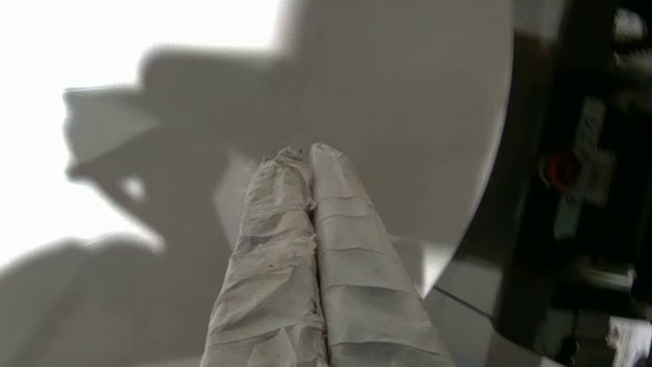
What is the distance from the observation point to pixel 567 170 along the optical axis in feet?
1.559

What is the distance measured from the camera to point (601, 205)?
0.488m

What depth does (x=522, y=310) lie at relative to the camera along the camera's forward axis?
18.54 inches

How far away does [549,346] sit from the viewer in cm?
51.7

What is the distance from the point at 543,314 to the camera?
479mm

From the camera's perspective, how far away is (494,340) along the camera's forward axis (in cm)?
46.4

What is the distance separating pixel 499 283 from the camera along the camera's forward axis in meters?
0.463

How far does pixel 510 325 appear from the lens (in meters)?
0.468
